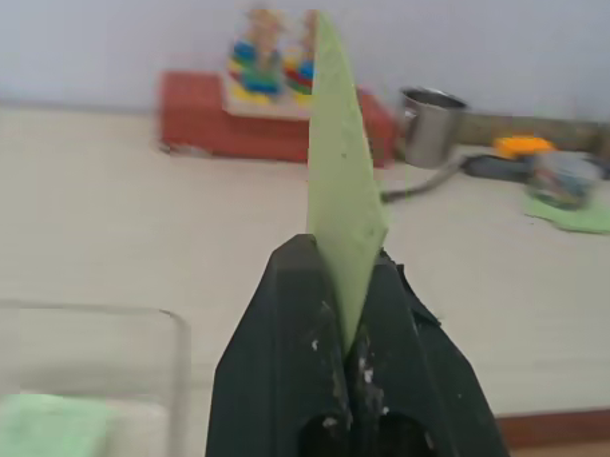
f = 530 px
depth at the point at <312, 321>	7 cm
depth at the point at <84, 396>	25 cm
depth at the point at <100, 409>	23 cm
